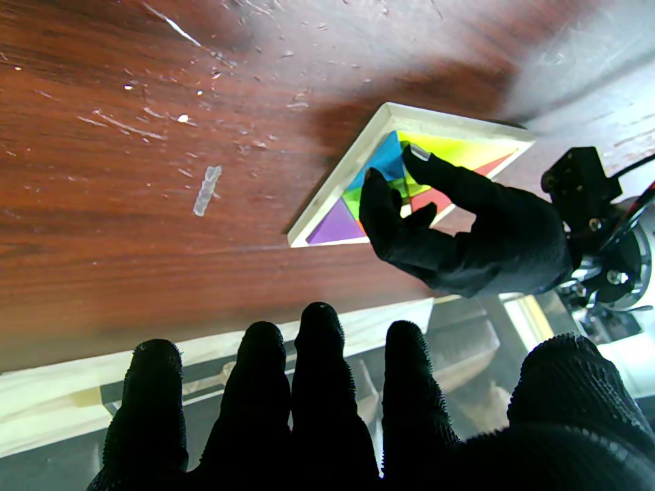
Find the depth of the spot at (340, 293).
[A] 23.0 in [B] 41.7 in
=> [A] 23.0 in
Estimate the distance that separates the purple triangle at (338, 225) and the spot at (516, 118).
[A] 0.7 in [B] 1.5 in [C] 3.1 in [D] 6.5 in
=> [D] 6.5 in
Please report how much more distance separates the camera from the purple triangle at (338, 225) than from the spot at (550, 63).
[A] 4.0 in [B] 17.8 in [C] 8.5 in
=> [A] 4.0 in
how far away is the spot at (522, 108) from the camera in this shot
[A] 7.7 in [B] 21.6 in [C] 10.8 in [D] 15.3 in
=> [C] 10.8 in
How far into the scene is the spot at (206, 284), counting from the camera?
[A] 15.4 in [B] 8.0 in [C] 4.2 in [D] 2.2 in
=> [A] 15.4 in
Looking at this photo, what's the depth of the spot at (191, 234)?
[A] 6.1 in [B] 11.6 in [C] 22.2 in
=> [B] 11.6 in
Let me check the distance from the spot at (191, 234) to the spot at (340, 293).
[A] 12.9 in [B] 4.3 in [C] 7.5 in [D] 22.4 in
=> [A] 12.9 in
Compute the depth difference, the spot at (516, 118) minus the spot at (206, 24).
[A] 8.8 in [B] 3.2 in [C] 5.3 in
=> [C] 5.3 in
